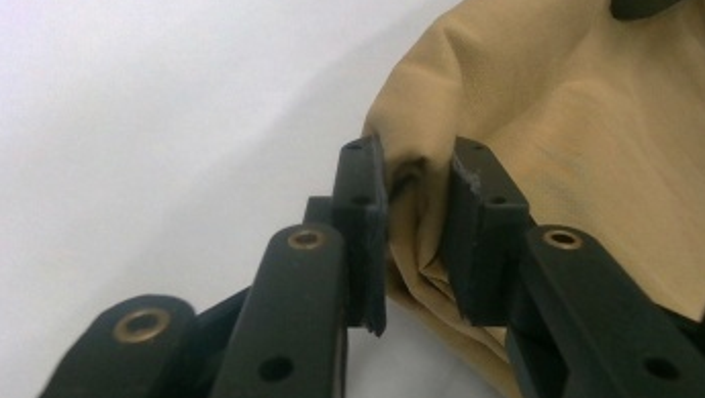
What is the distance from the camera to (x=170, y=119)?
175mm

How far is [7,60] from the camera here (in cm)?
17.6

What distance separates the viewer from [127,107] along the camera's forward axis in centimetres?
17.5

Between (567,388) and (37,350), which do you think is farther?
(37,350)

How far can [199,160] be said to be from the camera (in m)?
0.168

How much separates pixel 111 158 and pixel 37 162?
0.023m

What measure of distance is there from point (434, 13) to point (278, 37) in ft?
0.260

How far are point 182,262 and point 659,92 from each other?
0.723ft

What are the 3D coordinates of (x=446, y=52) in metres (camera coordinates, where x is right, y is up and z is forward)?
(0.021, 0.033, 0.098)

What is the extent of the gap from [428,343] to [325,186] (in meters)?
0.069

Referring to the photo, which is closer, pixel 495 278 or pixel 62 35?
pixel 495 278

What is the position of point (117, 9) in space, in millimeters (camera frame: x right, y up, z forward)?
(-99, 80, 196)

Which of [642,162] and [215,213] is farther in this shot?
[642,162]

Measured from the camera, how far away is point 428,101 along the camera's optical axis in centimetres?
9.4

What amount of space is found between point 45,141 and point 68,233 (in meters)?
0.038

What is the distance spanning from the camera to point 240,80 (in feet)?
0.618

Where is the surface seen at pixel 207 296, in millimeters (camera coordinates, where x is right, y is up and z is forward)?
(-46, -32, 145)

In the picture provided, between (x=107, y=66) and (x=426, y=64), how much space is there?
14.2cm

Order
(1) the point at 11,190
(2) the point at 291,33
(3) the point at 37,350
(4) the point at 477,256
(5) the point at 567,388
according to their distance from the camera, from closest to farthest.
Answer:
(5) the point at 567,388
(4) the point at 477,256
(3) the point at 37,350
(1) the point at 11,190
(2) the point at 291,33

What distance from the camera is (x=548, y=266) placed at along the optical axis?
6.7cm

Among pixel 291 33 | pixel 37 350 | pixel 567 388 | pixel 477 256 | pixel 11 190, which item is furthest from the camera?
pixel 291 33

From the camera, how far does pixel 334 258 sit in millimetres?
72

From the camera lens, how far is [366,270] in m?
0.083
